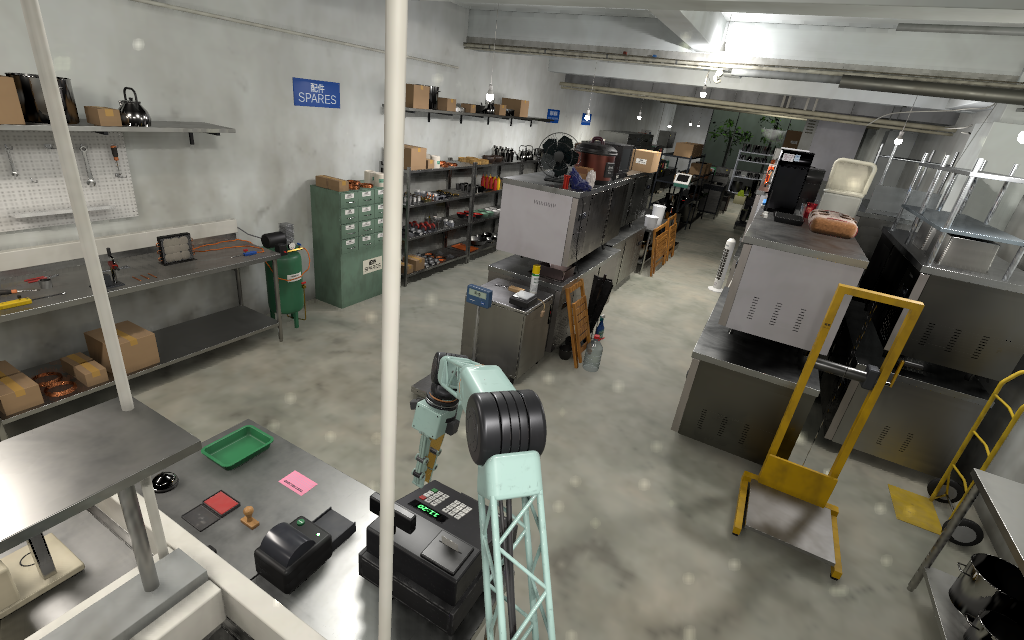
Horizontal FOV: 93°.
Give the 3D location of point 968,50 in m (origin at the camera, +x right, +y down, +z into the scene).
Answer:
(4.013, -2.369, 4.272)

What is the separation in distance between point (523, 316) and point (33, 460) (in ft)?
10.617

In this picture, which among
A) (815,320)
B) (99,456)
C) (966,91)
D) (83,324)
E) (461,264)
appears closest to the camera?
(99,456)

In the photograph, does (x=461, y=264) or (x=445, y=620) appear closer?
(x=445, y=620)

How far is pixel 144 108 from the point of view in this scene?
3263mm

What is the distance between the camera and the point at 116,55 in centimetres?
331.3

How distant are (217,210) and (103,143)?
93.7 cm

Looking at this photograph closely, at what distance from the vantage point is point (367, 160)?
556.4 centimetres

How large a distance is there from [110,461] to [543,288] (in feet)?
12.398

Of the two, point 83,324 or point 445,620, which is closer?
point 445,620

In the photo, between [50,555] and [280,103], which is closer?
[50,555]

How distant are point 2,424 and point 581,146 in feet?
15.298

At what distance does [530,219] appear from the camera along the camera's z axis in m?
4.451

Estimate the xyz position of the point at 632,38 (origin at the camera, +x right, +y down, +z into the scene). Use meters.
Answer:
(1.367, -3.194, 5.513)

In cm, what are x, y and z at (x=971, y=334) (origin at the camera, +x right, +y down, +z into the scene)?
(310.7, 9.8, 328.6)

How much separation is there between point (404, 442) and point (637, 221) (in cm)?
589.6

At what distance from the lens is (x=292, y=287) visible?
15.037ft

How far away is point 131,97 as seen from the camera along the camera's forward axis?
11.336ft

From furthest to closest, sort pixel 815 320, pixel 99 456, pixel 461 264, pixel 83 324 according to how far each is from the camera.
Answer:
pixel 461 264, pixel 83 324, pixel 815 320, pixel 99 456

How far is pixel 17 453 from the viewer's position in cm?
96.2

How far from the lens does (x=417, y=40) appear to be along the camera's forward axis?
5693mm

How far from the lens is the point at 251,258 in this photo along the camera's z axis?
13.131 ft

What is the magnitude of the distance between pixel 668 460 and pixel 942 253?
7.778ft
